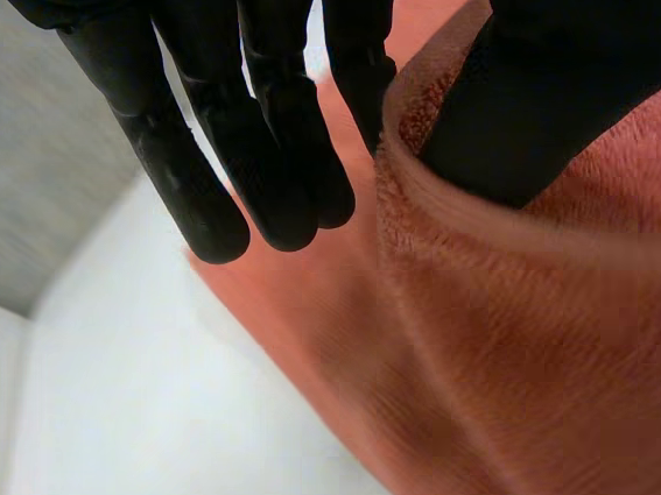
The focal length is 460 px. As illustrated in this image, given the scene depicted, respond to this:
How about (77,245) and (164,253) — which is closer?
(164,253)

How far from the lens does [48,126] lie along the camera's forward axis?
1.918 feet

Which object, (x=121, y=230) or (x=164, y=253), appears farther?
(x=121, y=230)

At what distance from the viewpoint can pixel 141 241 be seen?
44.4 centimetres

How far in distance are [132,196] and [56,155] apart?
15.5 cm

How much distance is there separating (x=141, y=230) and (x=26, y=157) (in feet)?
0.83

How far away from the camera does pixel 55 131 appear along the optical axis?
58.9cm

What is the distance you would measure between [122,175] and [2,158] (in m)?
0.14

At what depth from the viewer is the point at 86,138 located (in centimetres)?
61.0

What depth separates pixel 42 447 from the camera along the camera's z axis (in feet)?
1.16

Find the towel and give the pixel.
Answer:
[526,369]

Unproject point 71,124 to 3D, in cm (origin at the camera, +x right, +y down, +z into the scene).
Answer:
(-33.3, -15.9, 59.5)

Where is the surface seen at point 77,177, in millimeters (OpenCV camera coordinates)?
(-340, -94, 621)

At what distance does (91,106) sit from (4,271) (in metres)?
0.25

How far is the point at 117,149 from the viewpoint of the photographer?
24.83 inches

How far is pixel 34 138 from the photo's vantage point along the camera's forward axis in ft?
1.91

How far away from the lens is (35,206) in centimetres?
61.0
